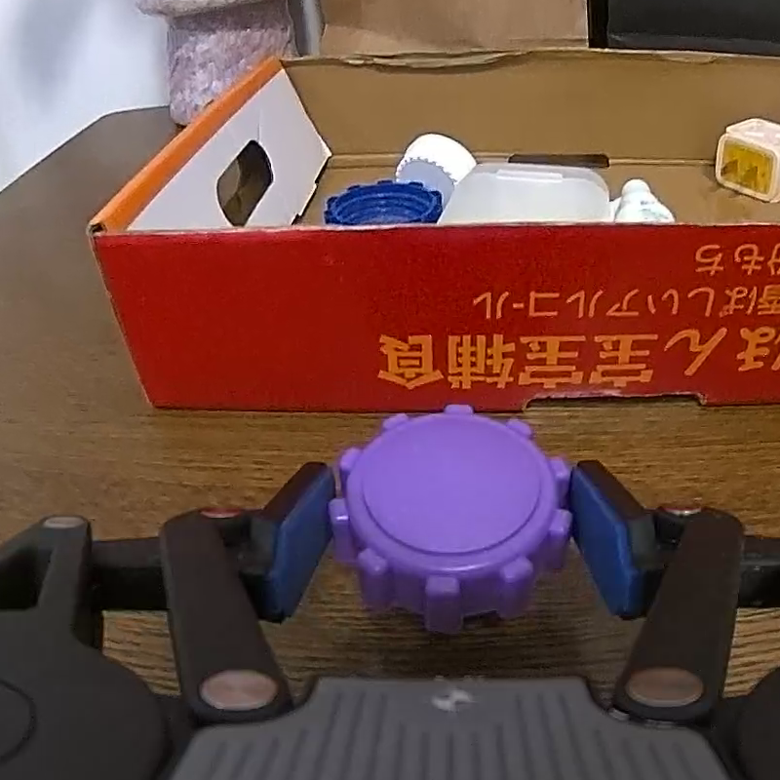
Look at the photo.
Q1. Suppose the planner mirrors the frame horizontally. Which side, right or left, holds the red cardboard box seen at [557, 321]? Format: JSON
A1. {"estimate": "left"}

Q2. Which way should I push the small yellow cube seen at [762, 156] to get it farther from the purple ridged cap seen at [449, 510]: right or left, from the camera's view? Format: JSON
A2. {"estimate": "right"}

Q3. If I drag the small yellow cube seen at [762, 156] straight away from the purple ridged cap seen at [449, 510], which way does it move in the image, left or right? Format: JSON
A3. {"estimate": "right"}

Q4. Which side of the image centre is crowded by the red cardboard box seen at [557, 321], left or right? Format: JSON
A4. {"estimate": "right"}

